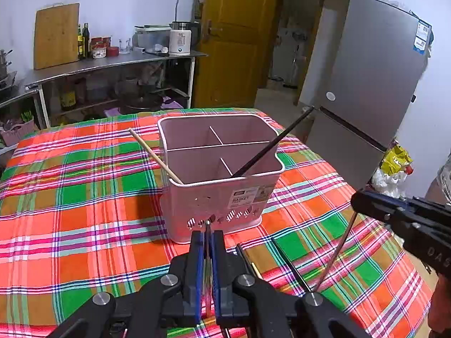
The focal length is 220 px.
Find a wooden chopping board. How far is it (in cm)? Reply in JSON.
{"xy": [56, 23], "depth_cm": 87.4}
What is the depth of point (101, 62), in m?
1.054
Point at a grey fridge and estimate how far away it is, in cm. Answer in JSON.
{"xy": [364, 100], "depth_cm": 89.9}
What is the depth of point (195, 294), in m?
0.074
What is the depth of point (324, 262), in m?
0.287
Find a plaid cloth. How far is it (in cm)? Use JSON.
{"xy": [73, 224], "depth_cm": 27.8}
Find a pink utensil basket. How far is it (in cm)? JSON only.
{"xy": [204, 148], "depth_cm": 25.8}
